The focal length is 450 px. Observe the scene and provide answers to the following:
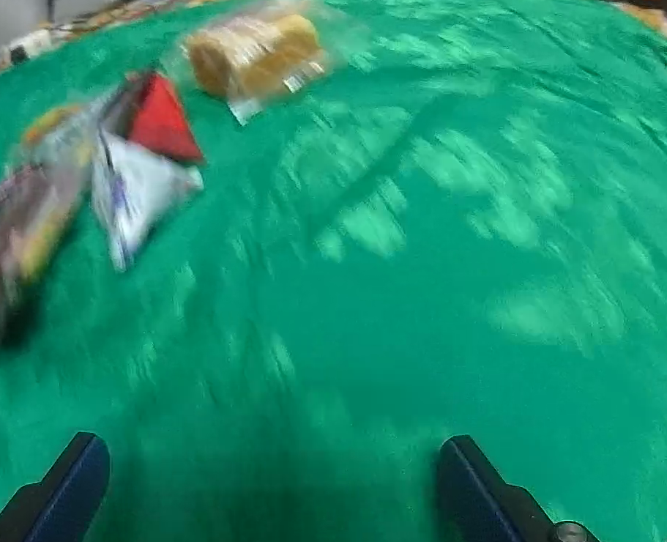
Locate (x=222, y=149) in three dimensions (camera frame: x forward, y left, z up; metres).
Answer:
(0.241, 0.060, 0.068)

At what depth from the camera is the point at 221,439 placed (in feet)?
0.421

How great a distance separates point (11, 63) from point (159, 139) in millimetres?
1034

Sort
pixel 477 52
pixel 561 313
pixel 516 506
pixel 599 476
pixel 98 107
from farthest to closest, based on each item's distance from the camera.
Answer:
pixel 477 52, pixel 98 107, pixel 561 313, pixel 599 476, pixel 516 506

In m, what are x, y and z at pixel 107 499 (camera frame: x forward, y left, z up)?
(0.114, 0.069, -0.070)

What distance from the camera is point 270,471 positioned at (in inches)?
4.75

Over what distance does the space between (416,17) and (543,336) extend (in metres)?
0.371

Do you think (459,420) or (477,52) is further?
(477,52)

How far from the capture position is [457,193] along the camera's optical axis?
198 millimetres

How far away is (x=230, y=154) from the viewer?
23.6 cm

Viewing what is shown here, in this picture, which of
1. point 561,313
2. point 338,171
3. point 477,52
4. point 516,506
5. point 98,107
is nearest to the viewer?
point 516,506

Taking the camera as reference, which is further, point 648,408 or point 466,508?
point 648,408

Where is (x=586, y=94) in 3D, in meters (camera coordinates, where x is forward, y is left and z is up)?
(0.269, -0.183, 0.127)

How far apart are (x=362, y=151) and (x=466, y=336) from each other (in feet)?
0.380

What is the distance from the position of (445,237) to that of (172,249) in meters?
0.115

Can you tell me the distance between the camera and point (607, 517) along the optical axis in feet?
0.332

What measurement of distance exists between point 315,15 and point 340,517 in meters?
0.286

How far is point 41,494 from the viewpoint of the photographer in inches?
2.74

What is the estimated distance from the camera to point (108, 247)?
19.4cm

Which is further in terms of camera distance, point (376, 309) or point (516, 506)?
point (376, 309)

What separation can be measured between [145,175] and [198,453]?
127 millimetres

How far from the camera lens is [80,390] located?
142mm

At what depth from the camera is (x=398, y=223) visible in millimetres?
187
